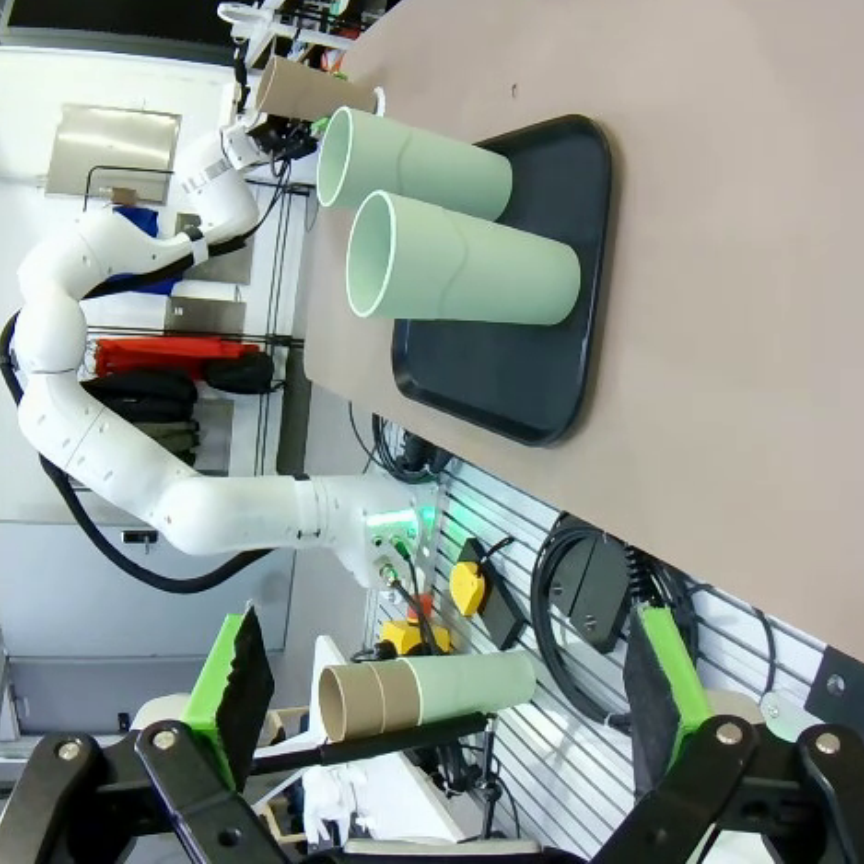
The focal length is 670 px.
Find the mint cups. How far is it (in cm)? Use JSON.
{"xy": [455, 256], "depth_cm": 42.7}
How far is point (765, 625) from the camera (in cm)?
48.1
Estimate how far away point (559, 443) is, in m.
0.509
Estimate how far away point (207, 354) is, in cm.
397.2
